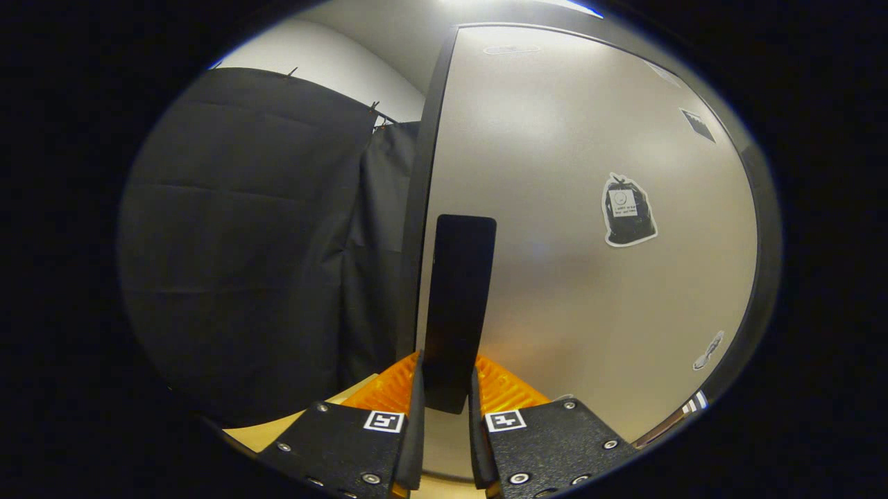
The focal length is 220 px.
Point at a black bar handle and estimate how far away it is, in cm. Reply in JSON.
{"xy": [461, 292], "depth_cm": 11.8}
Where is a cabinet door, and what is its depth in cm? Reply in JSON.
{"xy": [556, 277], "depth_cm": 13.7}
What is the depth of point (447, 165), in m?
0.157
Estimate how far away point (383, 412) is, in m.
0.068
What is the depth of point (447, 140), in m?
0.156
